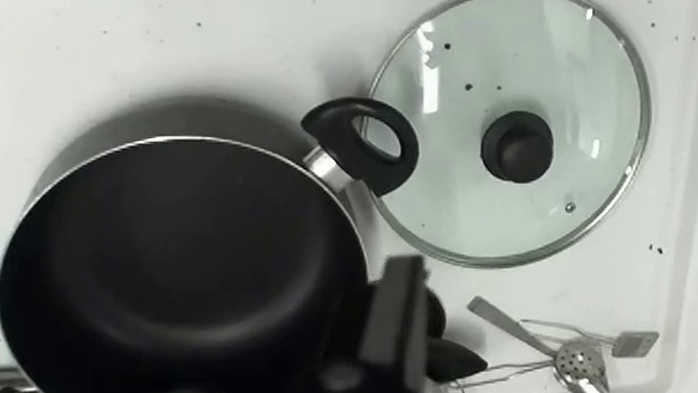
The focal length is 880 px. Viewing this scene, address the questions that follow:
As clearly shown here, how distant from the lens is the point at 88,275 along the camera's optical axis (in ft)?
2.408

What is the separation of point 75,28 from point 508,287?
0.410 metres

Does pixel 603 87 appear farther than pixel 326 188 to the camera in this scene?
Yes

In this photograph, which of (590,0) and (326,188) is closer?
(326,188)

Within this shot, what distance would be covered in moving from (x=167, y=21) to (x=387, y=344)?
57.3cm

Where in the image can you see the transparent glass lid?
(518, 146)

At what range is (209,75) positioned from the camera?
0.686 metres

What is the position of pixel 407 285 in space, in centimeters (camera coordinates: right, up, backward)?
(1.0, -1.5, -14.5)

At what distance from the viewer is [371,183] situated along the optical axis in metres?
0.606

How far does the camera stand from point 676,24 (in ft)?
2.281

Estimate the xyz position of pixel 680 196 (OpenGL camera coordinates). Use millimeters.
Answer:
(299, 0, -764)

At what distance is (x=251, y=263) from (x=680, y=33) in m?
0.403

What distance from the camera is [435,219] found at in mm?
750

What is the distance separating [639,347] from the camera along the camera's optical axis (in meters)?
0.824

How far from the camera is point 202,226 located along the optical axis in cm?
73.1

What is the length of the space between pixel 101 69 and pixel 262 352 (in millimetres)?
263

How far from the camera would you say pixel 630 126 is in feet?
2.401
